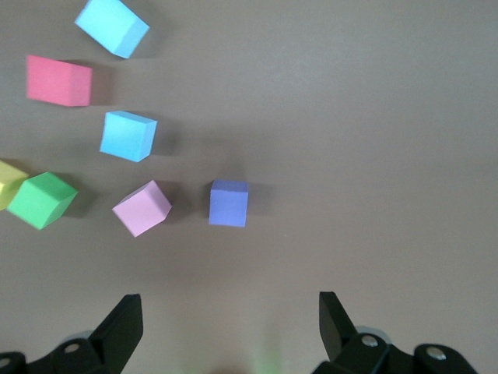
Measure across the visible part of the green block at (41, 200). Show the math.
True size ≈ 8.7 cm
Opposite edges: (27, 222), (57, 177)
Apparent size = √((57 - 27)² + (222 - 177)²) = 54 px
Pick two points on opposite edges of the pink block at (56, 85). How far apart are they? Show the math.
True size ≈ 6.0 cm
Opposite edges: (53, 103), (62, 62)
Apparent size = √((62 - 53)² + (103 - 62)²) = 42 px
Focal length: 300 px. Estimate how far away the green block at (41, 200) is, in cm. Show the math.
Depth = focal length × true size / apparent size = 300 × 8.7 / 54 = 48.3 cm
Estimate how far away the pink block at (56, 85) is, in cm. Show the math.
Depth = focal length × true size / apparent size = 300 × 6.0 / 42 = 42.9 cm
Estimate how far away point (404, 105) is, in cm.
50.6
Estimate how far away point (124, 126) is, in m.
0.447
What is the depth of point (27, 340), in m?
0.623
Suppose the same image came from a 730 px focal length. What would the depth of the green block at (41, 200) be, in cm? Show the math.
Depth = focal length × true size / apparent size = 730 × 8.7 / 54 = 117.6 cm
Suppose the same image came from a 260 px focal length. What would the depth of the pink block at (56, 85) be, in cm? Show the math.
Depth = focal length × true size / apparent size = 260 × 6.0 / 42 = 37.1 cm
